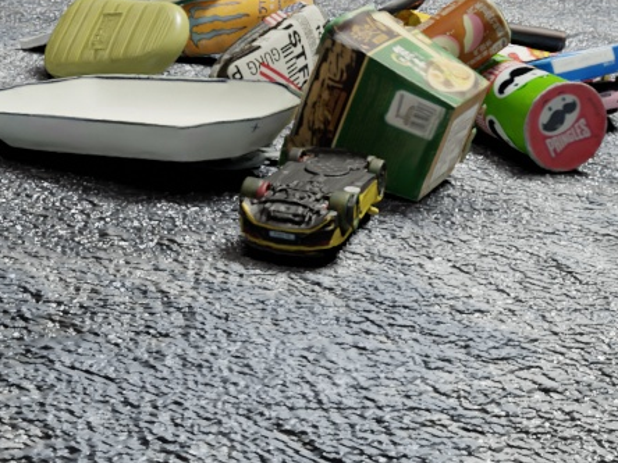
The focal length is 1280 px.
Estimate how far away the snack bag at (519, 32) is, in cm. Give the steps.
Edges: (401, 9), (614, 75)
Real size ~ 23.2 cm
Size in the image = sqrt((614 - 401)**2 + (75 - 9)**2) = 223 px
Distance from the camera = focal length * real size / size in the image = 1280 * 23.2 / 223 = 133.2 cm
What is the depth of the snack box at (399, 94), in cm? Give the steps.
Edges: (312, 71), (471, 138)
Real size ~ 12.3 cm
Size in the image = sqrt((471 - 312)**2 + (138 - 71)**2) = 173 px
Distance from the camera = focal length * real size / size in the image = 1280 * 12.3 / 173 = 91.0 cm
